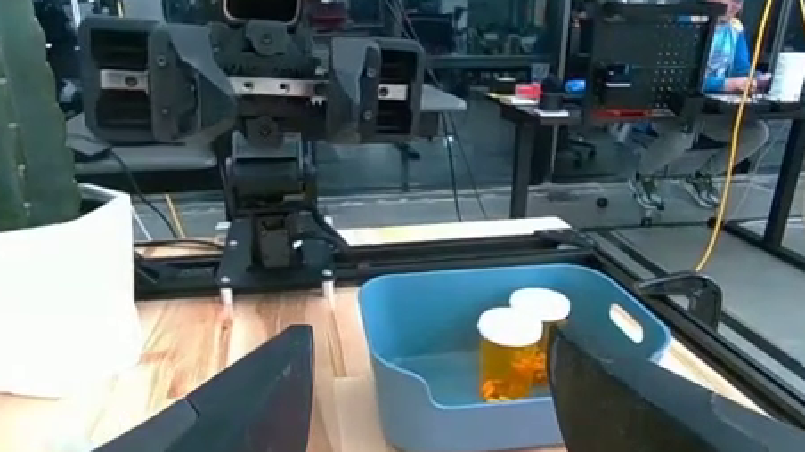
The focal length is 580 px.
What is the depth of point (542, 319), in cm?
43.6
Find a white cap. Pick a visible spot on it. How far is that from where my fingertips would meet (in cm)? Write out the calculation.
Where the fingertips would meet: at (441, 346), depth ≈ 10.9 cm
White cap: at (544, 303), depth ≈ 45.4 cm
Forward = object depth − fingertip depth = 45.4 − 10.9 = 34.5 cm
Right of the fingertips ≈ 11.4 cm
Down from the fingertips ≈ 2.5 cm
Straight-line distance = √(forward² + right² + down²) = √(34.5² + 11.4² + 2.5²) = 36.4 cm
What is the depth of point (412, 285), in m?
0.48
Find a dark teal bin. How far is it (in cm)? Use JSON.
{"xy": [421, 308], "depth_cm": 48.9}
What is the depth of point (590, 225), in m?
3.32
